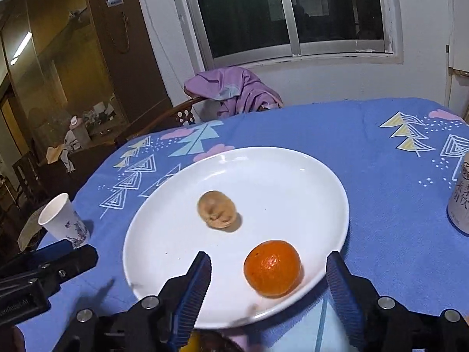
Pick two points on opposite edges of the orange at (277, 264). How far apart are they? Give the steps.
Physical size ≈ 4.6 cm
Endpoints: (253, 289), (294, 248)
Size in pixels = √((294 − 253)² + (289 − 248)²) = 58 px
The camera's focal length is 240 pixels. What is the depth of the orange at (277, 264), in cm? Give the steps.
Distance from the camera = focal length × physical size ÷ size in pixels = 240 × 4.6 ÷ 58 = 19.0 cm
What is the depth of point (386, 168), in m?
0.304
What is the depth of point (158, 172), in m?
0.420
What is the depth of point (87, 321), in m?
0.058
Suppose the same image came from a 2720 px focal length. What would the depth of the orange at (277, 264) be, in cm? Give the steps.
Distance from the camera = focal length × physical size ÷ size in pixels = 2720 × 4.6 ÷ 58 = 215.7 cm
